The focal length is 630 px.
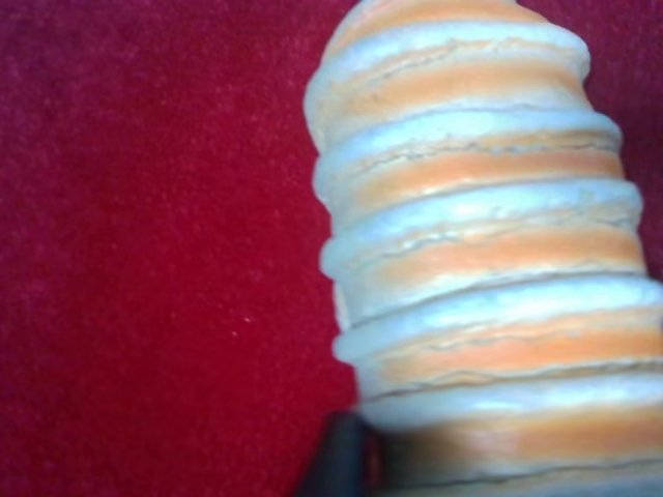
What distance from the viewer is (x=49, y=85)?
16.7 centimetres

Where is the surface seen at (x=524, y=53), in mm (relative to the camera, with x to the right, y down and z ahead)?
(34, -36, 117)

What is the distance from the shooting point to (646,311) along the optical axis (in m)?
0.099

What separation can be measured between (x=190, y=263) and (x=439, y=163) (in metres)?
0.068

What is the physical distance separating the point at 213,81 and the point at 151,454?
91 mm

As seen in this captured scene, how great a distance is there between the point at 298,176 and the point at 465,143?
0.175ft

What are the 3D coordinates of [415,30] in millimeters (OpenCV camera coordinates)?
(14, -41, 117)

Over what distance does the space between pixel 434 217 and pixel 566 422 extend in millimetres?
36

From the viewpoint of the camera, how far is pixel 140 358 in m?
0.141

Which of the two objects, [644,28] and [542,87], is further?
[644,28]

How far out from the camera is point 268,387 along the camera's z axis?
0.136 m

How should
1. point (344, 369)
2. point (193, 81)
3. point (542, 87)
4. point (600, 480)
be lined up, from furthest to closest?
point (193, 81) → point (344, 369) → point (542, 87) → point (600, 480)

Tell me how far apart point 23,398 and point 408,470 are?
0.306ft

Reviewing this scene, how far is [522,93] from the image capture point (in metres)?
0.112

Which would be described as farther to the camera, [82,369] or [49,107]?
[49,107]

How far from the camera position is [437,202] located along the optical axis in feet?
0.336

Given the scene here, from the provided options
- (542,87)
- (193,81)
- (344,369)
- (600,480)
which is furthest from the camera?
(193,81)

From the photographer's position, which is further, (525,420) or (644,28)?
(644,28)

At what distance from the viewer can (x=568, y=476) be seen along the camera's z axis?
0.089m

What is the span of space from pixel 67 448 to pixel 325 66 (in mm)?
98

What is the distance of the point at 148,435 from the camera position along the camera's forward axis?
136 millimetres

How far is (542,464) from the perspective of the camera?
0.296 feet

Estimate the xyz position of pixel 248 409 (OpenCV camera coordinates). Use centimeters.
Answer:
(-1.9, 3.4, 13.5)
